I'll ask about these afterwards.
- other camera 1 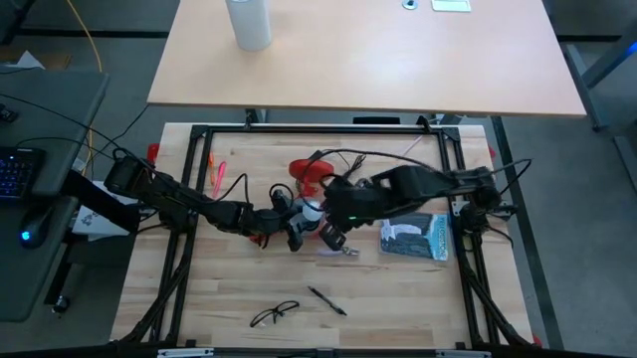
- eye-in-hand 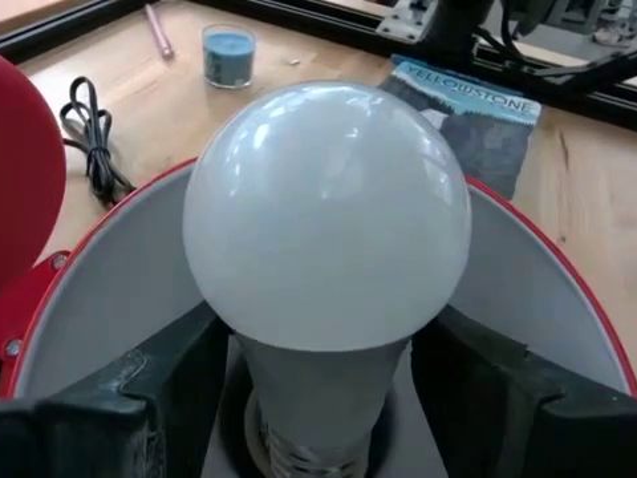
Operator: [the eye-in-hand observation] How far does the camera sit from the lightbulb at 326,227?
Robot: 0.066 metres
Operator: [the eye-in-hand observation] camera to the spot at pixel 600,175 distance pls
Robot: 0.347 metres
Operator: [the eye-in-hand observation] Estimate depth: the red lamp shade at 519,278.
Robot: 0.121 metres
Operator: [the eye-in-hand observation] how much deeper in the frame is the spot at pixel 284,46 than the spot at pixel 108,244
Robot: 0.309 metres
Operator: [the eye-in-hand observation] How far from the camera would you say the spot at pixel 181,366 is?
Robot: 0.068 metres
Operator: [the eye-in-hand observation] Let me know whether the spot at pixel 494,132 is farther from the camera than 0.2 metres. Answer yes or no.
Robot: yes
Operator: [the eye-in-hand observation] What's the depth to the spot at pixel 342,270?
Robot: 0.067 metres
